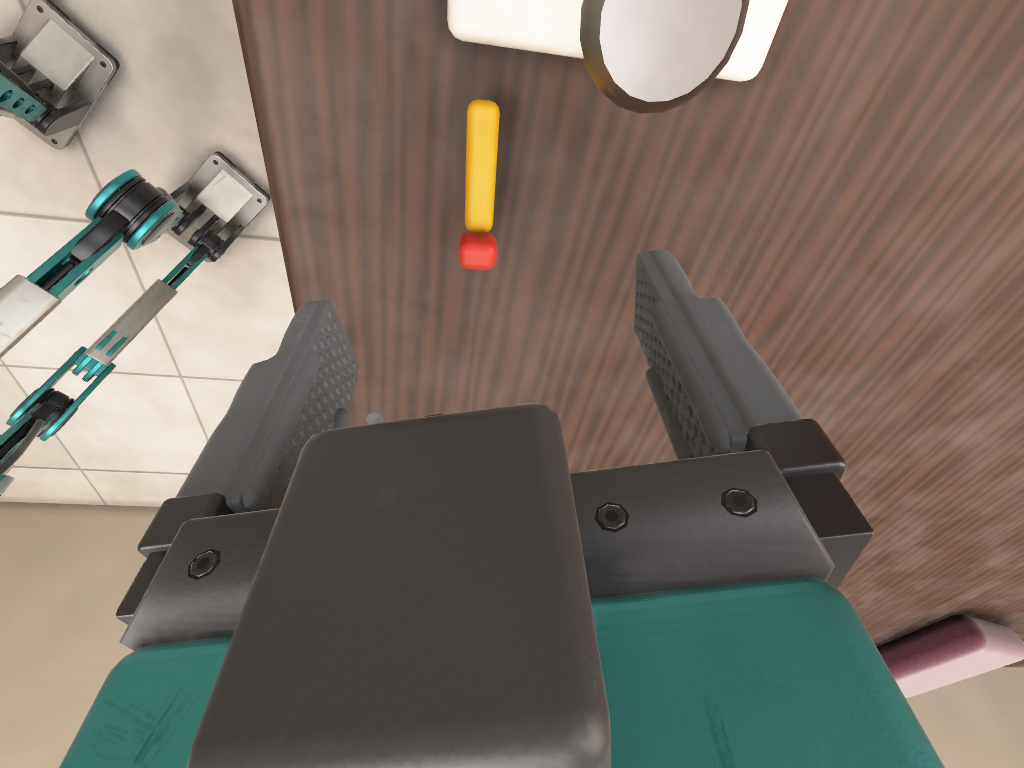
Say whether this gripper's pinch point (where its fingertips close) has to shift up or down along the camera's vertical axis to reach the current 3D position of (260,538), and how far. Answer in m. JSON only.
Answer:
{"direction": "down", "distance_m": 0.047}

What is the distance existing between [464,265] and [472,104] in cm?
5.9

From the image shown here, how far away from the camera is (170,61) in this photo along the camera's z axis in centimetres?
78.6

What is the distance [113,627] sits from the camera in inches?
50.82

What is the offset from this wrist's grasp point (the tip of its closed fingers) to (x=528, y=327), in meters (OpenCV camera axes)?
(0.017, -0.009, 0.112)

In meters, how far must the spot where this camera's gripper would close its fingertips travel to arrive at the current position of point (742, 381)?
0.083

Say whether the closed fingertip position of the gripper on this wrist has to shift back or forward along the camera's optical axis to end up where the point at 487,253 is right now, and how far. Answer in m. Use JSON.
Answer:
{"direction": "forward", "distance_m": 0.041}

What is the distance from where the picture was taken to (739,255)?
245mm

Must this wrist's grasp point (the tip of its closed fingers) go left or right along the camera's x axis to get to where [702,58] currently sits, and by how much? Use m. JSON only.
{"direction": "right", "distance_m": 0.059}

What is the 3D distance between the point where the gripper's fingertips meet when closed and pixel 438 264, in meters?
0.097

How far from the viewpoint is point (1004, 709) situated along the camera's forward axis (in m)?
1.420

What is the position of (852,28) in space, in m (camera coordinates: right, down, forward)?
(0.130, -0.136, 0.184)

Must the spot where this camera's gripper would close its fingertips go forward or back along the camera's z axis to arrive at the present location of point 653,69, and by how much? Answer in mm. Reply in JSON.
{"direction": "back", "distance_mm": 26}

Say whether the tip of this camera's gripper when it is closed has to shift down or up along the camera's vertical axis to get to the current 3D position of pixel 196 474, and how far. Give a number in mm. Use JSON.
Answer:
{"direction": "down", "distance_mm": 42}

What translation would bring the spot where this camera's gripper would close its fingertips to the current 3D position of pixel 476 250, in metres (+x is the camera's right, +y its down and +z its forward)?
(-0.007, -0.032, 0.040)

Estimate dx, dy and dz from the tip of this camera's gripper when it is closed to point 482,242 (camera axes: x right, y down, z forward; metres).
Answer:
(-0.004, -0.035, 0.042)

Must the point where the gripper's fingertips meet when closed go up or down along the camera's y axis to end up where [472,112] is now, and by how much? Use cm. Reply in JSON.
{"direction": "up", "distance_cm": 7.6}

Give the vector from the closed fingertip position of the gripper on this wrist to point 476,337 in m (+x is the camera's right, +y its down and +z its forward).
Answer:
(-0.012, -0.003, 0.115)
